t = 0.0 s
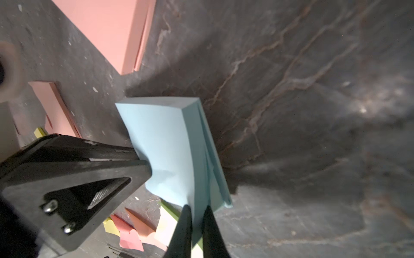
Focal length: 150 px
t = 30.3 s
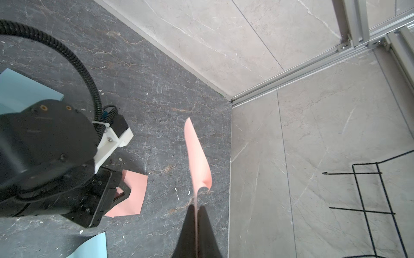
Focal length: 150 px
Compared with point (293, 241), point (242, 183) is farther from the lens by 17.6 centimetres.
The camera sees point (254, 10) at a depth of 38.0 centimetres.
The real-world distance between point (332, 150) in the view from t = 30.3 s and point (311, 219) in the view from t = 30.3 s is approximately 19.1 centimetres.
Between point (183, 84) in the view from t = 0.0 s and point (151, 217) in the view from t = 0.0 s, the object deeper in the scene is point (151, 217) in the view from t = 0.0 s.
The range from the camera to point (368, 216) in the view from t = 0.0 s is 6.7 centimetres.
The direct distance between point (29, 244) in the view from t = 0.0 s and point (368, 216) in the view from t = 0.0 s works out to 18.6 centimetres.
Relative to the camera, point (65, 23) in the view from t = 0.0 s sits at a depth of 11.6 centimetres.
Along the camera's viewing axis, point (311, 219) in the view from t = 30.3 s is 39.8 centimetres out.
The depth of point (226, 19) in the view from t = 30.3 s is 40.6 centimetres.
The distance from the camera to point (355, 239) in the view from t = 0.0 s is 7.5 centimetres.
